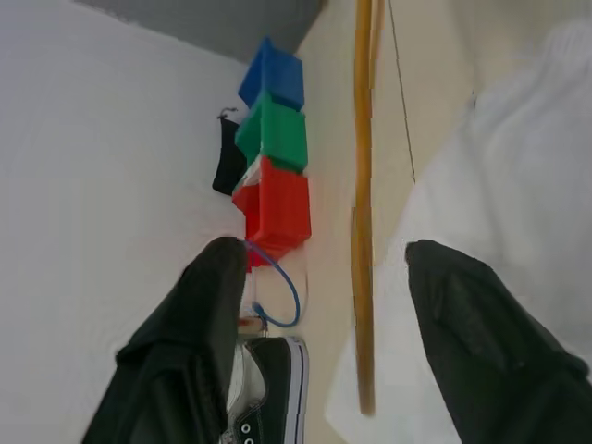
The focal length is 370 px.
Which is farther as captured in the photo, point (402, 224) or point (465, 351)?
point (402, 224)

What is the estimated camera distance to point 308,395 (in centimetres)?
45.0

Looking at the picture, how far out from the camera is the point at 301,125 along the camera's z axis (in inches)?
23.55

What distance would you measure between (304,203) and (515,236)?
1.108ft

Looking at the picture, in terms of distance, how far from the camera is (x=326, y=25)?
1.930 ft

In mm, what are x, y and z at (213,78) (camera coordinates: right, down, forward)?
(-180, -322, 800)

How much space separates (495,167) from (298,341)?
0.330m

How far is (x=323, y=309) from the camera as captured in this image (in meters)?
0.455

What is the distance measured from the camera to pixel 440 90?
328 mm

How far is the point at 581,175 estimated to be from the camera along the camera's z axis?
0.647ft

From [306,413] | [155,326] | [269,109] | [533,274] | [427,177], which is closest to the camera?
[155,326]

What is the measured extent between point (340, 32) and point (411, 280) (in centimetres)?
53.2

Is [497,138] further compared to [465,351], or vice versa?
[497,138]

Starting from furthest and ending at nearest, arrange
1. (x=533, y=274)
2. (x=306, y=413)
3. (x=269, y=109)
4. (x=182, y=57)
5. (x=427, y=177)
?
1. (x=182, y=57)
2. (x=269, y=109)
3. (x=306, y=413)
4. (x=427, y=177)
5. (x=533, y=274)

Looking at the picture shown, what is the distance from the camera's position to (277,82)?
609 millimetres

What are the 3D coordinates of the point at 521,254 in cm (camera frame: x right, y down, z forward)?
(13.8, 1.9, 22.0)

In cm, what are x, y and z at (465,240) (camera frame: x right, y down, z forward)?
(12.1, 1.1, 25.7)

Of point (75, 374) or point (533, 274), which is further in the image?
point (75, 374)

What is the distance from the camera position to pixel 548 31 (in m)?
0.240

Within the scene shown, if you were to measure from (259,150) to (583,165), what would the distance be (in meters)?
0.569

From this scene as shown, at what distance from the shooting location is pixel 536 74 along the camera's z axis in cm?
24.2

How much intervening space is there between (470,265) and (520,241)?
17.6 centimetres

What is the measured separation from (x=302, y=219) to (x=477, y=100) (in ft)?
0.944
